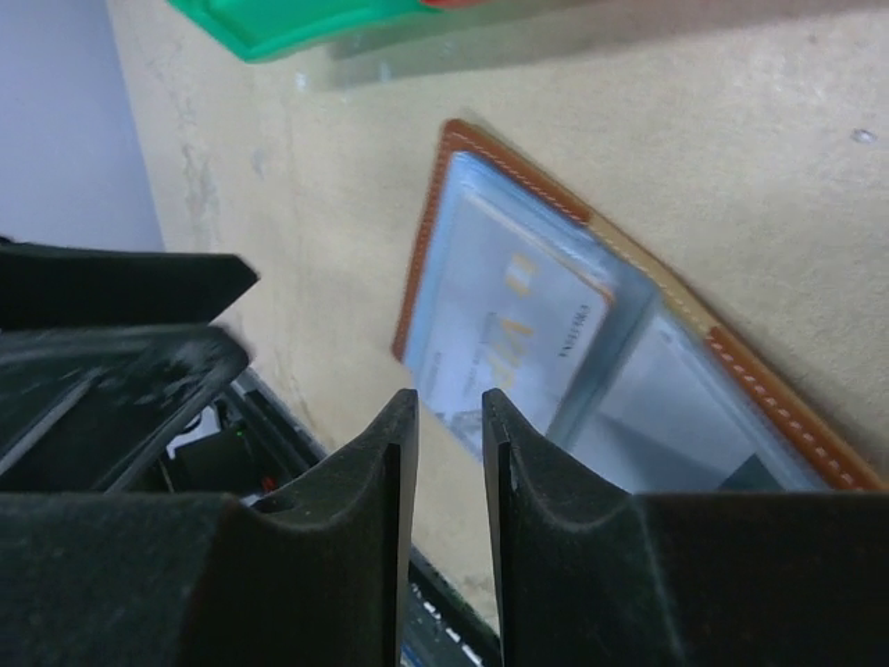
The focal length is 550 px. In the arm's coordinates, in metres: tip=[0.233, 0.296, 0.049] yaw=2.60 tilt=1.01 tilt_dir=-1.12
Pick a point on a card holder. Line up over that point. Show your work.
Card holder: pixel (659, 399)
Where the gripper would land: (513, 374)
Offset right in the image ≈ 0.045 m
Offset up in the image ≈ 0.009 m, ignoring height (the point only appears below the landing spot because of the viewpoint)
Image right, in the arm's axes = (cos(yaw), sin(yaw)) = (cos(2.60), sin(2.60)) = (-0.857, 0.516)
Image up, in the arm's axes = (-sin(yaw), cos(yaw)) = (-0.516, -0.857)
Move = offset right · image right + offset up · image up = 0.045 · (-0.857, 0.516) + 0.009 · (-0.516, -0.857) = (-0.043, 0.016) m
Goal = tip + move = (0.233, 0.296) + (-0.043, 0.016) = (0.190, 0.312) m
Distance to move = √((-0.043)² + 0.016²) = 0.046 m
Lined up before moving (within 0.02 m)? 0.046 ≥ 0.02, so no
